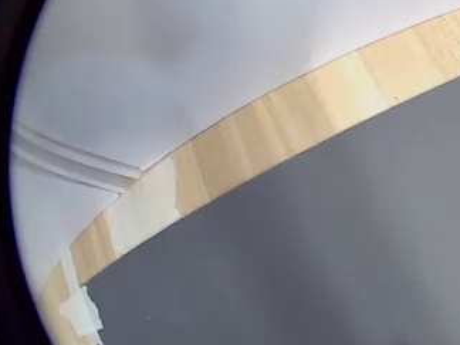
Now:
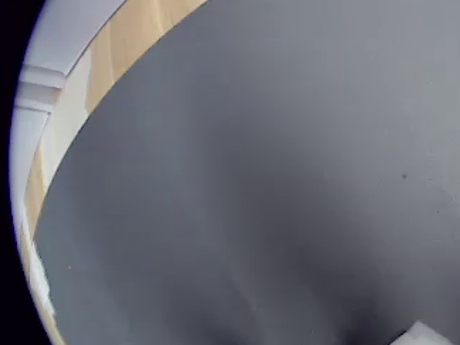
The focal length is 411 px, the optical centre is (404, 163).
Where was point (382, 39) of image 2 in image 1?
[404, 204]
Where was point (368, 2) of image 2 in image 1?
[396, 178]
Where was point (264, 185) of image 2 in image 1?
[334, 283]
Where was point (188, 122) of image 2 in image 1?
[281, 241]
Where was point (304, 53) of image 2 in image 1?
[358, 209]
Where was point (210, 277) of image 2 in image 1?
[295, 332]
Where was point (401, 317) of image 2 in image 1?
out of view
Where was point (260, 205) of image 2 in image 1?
[331, 294]
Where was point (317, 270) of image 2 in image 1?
[363, 329]
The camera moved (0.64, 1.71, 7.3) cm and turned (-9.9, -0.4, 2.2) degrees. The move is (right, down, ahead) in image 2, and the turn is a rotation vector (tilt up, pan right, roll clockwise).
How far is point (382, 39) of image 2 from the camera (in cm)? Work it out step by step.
Match in image 1: (404, 204)
Lens distortion: too large to triangulate
Depth ≈ 9.1 cm
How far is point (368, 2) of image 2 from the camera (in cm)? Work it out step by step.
Match in image 1: (396, 178)
Lens distortion: too large to triangulate
Depth ≈ 9.1 cm
